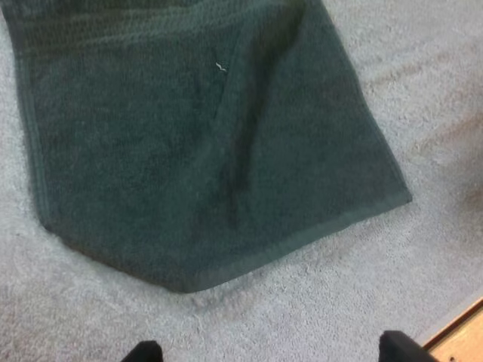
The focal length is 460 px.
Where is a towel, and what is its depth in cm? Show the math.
Pixel: (204, 143)
Endpoints: (29, 157), (364, 99)
Span in pixels = √((364 - 29)² + (157 - 99)²) = 340 px
True span ≈ 24.5 cm
Depth = focal length · true span / span in pixels = 460 · 24.5 / 340 = 33.1 cm
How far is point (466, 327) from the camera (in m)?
0.342
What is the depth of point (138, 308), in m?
0.288
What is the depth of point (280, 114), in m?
0.342
